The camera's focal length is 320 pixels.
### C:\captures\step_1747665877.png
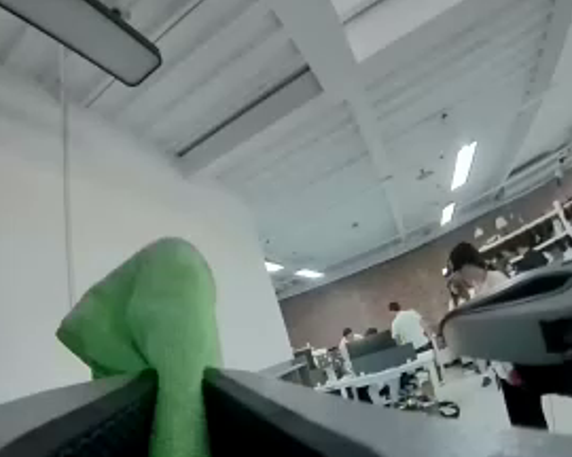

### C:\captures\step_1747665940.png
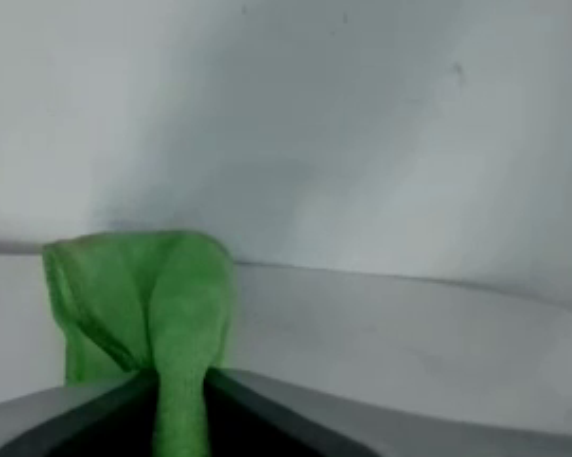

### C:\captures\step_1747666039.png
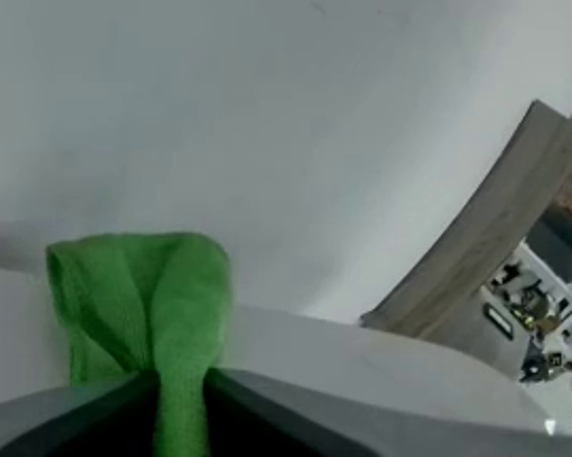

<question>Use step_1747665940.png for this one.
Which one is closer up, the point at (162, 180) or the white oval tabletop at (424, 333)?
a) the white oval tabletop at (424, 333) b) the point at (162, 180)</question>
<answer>b</answer>
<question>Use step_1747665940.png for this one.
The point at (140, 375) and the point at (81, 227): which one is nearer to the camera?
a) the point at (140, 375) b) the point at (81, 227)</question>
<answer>a</answer>
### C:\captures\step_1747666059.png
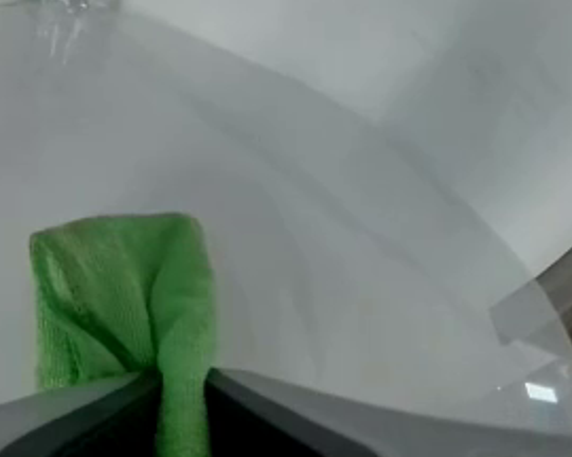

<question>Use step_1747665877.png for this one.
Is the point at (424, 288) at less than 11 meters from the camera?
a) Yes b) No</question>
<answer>a</answer>
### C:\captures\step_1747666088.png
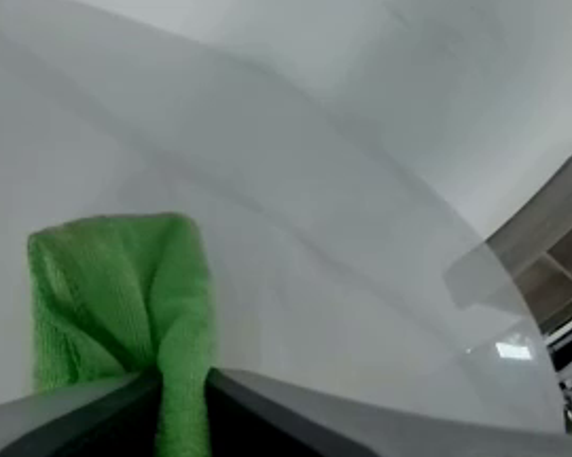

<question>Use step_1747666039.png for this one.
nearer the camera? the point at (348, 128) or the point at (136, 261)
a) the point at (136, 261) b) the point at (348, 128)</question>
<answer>a</answer>
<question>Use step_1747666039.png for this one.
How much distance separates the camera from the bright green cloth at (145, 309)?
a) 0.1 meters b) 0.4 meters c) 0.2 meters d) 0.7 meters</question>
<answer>a</answer>
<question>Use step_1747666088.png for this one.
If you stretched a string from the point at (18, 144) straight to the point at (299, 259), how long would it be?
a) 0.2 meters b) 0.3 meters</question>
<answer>a</answer>
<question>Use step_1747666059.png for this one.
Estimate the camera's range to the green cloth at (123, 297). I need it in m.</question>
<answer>0.1 meters</answer>
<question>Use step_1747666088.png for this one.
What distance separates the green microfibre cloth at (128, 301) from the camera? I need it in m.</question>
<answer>0.1 meters</answer>
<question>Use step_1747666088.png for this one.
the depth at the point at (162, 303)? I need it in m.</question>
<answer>0.1 meters</answer>
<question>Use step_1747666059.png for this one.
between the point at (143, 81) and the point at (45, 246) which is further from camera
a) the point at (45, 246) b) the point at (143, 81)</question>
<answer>b</answer>
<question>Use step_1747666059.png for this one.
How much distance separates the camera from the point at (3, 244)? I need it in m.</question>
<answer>0.1 meters</answer>
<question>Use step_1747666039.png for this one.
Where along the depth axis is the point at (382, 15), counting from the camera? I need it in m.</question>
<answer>0.2 meters</answer>
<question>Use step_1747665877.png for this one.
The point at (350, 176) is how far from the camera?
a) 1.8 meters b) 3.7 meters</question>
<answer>b</answer>
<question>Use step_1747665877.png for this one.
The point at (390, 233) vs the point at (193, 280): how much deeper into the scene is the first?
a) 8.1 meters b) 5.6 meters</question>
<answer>b</answer>
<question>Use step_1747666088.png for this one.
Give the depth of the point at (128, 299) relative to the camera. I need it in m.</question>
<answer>0.1 meters</answer>
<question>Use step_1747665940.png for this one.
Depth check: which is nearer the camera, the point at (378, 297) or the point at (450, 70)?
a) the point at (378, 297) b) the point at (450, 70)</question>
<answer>b</answer>
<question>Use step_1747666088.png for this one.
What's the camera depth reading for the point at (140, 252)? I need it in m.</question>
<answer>0.1 meters</answer>
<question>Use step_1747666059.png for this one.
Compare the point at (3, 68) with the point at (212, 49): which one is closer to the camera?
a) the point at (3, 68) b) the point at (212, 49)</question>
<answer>a</answer>
